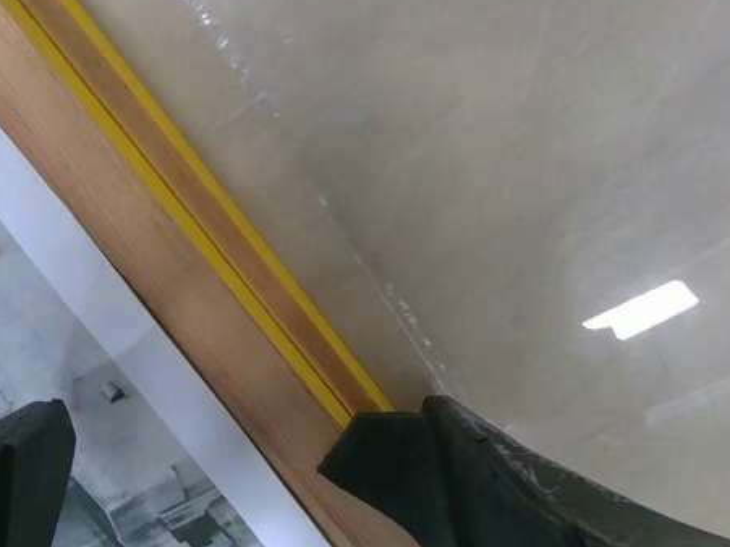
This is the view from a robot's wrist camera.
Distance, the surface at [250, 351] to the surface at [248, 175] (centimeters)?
I'd say 3.6 cm.
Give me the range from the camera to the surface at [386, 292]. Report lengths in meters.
The surface at [386, 292] sits about 0.140 m away.
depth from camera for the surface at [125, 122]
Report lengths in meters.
The surface at [125, 122] sits about 0.129 m away.
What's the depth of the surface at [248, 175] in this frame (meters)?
Its depth is about 0.132 m.
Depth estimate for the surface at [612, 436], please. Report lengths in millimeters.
The camera is 151 mm from the surface at [612, 436].
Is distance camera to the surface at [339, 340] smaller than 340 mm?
Yes.
